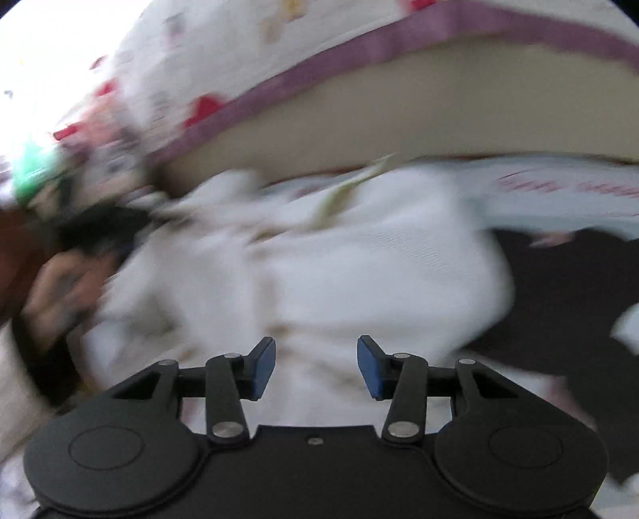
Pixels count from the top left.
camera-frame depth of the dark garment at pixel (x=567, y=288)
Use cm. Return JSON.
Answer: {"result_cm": 19.1}
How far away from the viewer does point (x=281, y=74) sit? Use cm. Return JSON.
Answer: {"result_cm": 38.0}
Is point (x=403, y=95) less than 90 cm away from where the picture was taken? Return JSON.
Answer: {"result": true}
